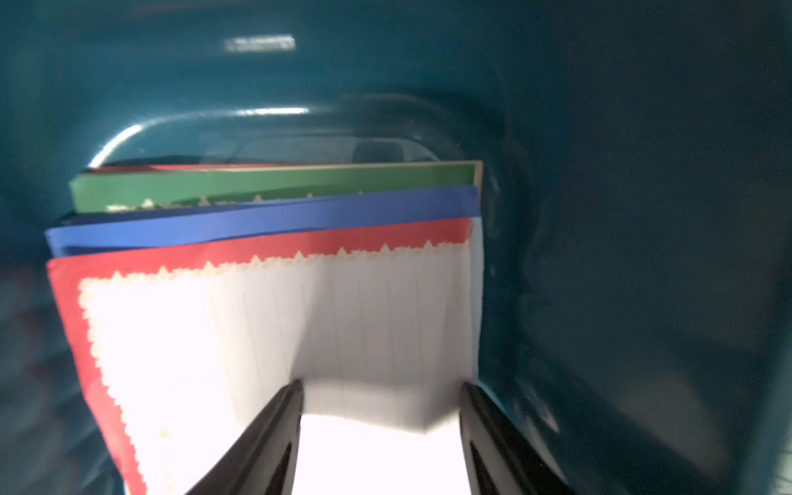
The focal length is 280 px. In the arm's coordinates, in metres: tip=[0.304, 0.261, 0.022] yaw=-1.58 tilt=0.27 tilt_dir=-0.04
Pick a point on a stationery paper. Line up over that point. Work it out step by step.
Stationery paper: pixel (196, 325)
Where the gripper would land: (385, 399)
Error right in the picture ~ -0.060 m
Error up in the picture ~ 0.026 m
Picture right, in the arm's axes = (cos(yaw), sin(yaw)) = (cos(-1.58), sin(-1.58)) = (-0.009, -1.000)
Picture up, in the arm's axes = (-sin(yaw), cos(yaw)) = (1.000, -0.009)
Move = error right * picture right + error up * picture up = -0.060 * (-0.009, -1.000) + 0.026 * (1.000, -0.009) = (0.027, 0.060) m
Goal = tip + move = (0.304, 0.261) + (0.027, 0.060) = (0.331, 0.321) m
Distance to move = sqrt(0.027**2 + 0.060**2) = 0.066 m
Already lined up (within 0.02 m)? 0.066 >= 0.02, so no
